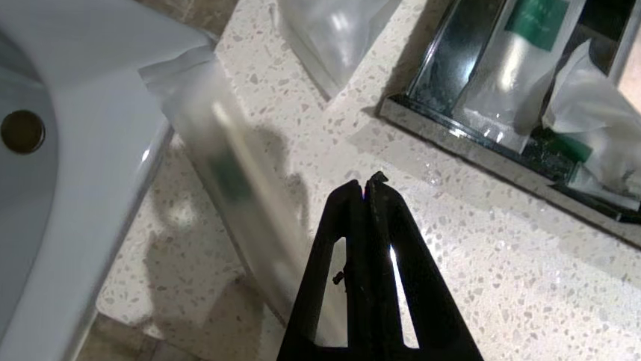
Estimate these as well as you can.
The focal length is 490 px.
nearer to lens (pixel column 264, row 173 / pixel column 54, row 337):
pixel column 264, row 173
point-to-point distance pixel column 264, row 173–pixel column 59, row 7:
0.393 m
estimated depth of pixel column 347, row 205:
0.120 m
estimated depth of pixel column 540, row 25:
0.252 m
